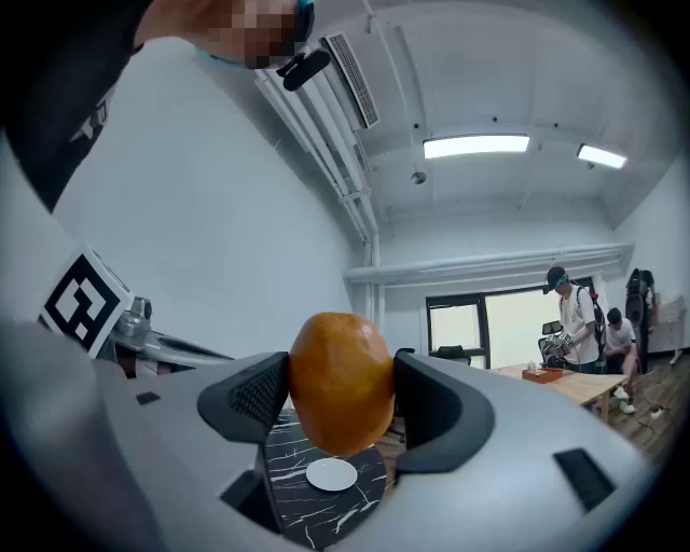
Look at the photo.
Q1. Compute the depth of the spot at pixel 357,237 in camera coordinates. Use m. No need to be exact.
A1. Estimated at 2.9 meters.

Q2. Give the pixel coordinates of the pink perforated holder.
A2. There isn't a pink perforated holder in this view.

Q3. Is distance camera to the fruit smaller than 0.03 meters? Return a boolean.
A3. false

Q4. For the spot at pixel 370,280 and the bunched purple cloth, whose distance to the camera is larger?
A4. I can't tell, because I don't see any bunched purple cloth.

